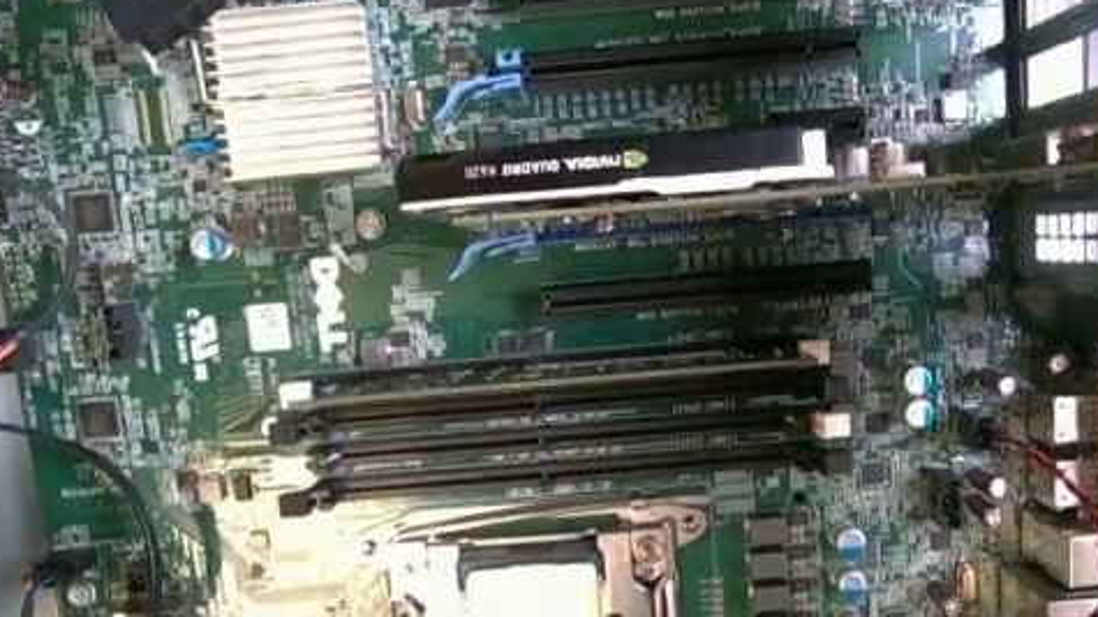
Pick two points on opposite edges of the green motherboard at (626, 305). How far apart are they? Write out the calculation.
True span ≈ 27.3 cm
Endpoints: (31, 351), (988, 278)
Span in the image = √((988 - 31)² + (351 - 278)²) = 960 px
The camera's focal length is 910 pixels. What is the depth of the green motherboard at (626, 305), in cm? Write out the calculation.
Distance = focal length · true span / span in the image = 910 · 27.3 / 960 = 25.9 cm
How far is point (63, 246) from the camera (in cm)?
25.5
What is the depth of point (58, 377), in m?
0.26
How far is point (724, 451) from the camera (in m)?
0.26
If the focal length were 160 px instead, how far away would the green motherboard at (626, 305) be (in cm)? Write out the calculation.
Distance = focal length · true span / span in the image = 160 · 27.3 / 960 = 4.5 cm
